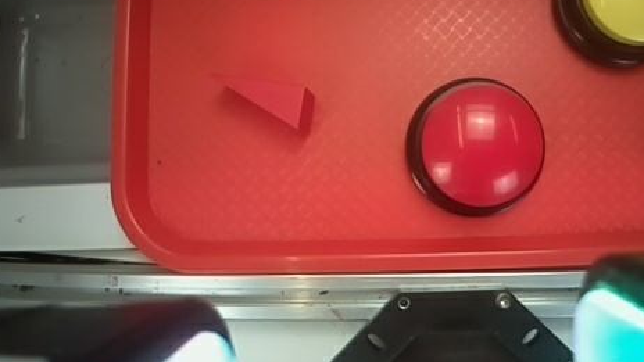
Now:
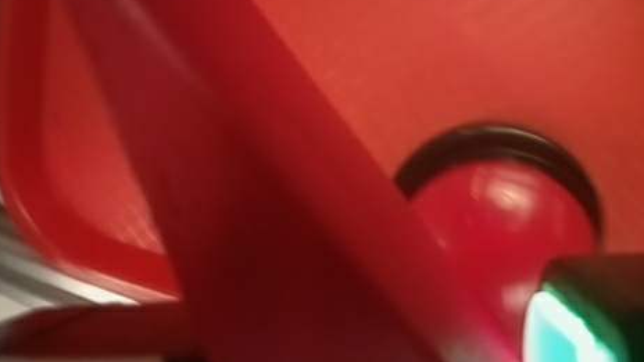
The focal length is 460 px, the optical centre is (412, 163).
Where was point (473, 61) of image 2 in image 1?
[433, 63]
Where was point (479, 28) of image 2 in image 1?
[431, 43]
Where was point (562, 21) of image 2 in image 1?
[477, 28]
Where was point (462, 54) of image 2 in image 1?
[426, 60]
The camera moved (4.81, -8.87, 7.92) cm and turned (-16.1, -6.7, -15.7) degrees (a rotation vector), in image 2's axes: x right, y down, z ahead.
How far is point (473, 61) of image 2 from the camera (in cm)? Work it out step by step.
In image 1: (433, 63)
Lens distortion: small
Without the rotation = (433, 63) rotated by (16.1, 6.7, 15.7) degrees = (541, -68)
Disparity in y = -68 − 61 = -129 px
Pixels from centre = -68 − 163 = -231 px
Depth = (focal length × move down − pixels from centre × move ahead) ÷ disparity = (460 × (-8.87) − (-231) × 7.92) ÷ (-129) = (-4080.2 − (-1829.52)) ÷ (-129) = -2250.68 ÷ (-129) = 17.4 cm
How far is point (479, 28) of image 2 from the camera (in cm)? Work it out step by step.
In image 1: (431, 43)
Lens distortion: small
Without the rotation = (431, 43) rotated by (16.1, 6.7, 15.7) degrees = (547, -93)
Disparity in y = -93 − 28 = -121 px
Pixels from centre = -93 − 163 = -256 px
Depth = (focal length × move down − pixels from centre × move ahead) ÷ disparity = (460 × (-8.87) − (-256) × 7.92) ÷ (-121) = (-4080.2 − (-2027.52)) ÷ (-121) = -2052.68 ÷ (-121) = 17.0 cm
